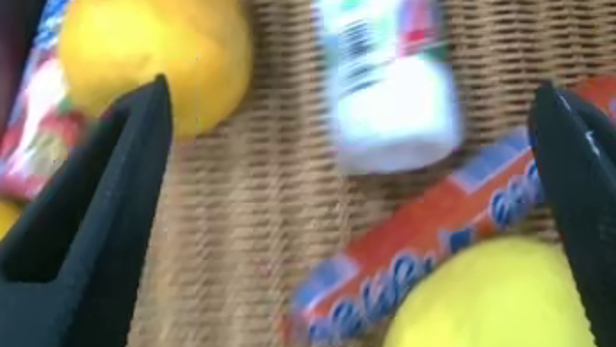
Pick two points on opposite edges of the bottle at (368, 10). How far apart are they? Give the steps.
Real size ≈ 4.7 cm
Edges: (318, 19), (434, 0)
Size in pixels = √((434 − 318)² + (19 − 0)²) = 118 px
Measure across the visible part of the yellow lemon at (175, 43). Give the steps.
Real size ≈ 6.9 cm
Edges: (68, 81), (247, 19)
Size in pixels = √((247 − 68)² + (81 − 19)²) = 189 px
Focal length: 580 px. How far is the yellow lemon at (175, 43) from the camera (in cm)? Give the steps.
Distance = focal length × real size / size in pixels = 580 × 6.9 / 189 = 21.2 cm
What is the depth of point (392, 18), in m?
0.22
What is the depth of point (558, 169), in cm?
11.6
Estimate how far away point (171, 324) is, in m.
0.23
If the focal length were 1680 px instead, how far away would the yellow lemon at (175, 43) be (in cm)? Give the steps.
Distance = focal length × real size / size in pixels = 1680 × 6.9 / 189 = 61.3 cm
